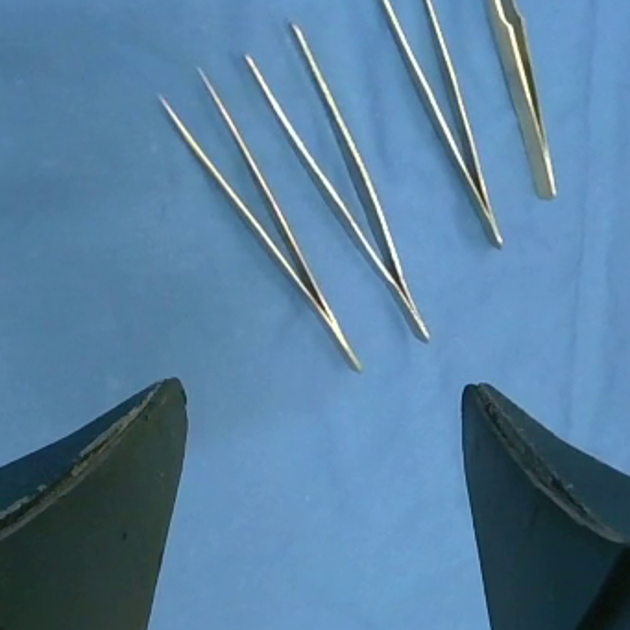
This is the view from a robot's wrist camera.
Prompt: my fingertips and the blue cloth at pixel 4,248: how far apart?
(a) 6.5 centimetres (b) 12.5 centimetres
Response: (b) 12.5 centimetres

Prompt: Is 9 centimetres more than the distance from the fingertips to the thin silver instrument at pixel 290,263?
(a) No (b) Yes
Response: (a) No

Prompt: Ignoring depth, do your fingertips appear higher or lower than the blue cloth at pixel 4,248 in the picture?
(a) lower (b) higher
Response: (a) lower

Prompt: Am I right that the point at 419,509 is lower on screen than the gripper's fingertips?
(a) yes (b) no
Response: (a) yes

